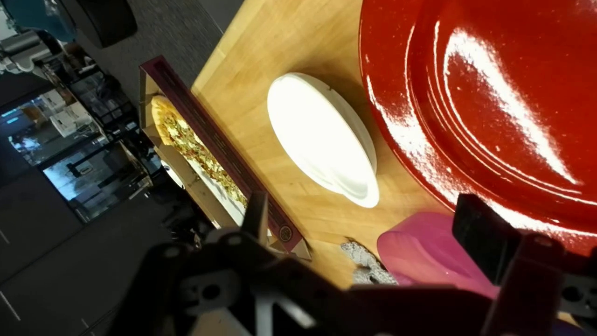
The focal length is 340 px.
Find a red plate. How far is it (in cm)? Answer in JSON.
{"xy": [479, 66], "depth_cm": 20.8}
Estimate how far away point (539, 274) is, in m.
0.091
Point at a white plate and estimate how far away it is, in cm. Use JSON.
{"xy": [320, 131], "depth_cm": 37.4}
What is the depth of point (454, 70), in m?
0.222
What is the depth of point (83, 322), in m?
4.428
